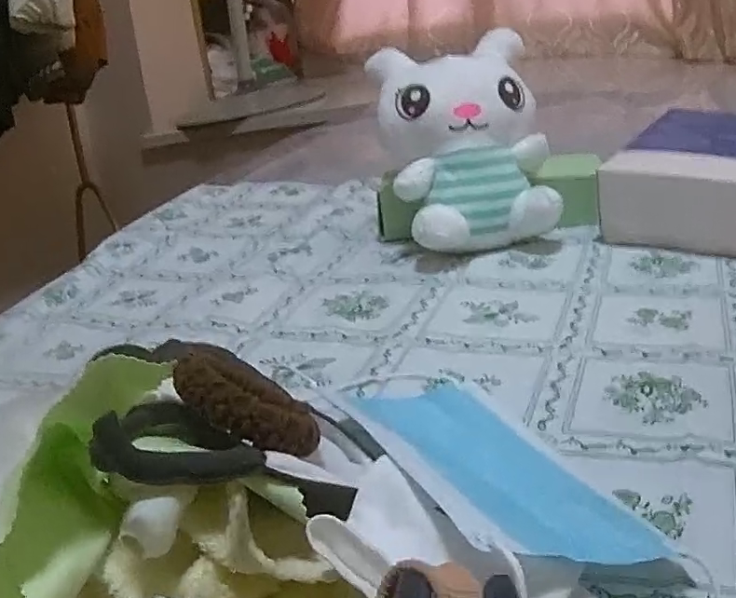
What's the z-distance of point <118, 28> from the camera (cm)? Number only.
159.0
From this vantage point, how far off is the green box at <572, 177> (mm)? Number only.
543
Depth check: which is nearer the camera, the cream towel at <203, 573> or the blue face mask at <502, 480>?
cream towel
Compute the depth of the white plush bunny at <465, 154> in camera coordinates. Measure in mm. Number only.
505
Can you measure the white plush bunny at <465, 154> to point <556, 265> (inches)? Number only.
4.2
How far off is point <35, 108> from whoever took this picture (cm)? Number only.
141.3
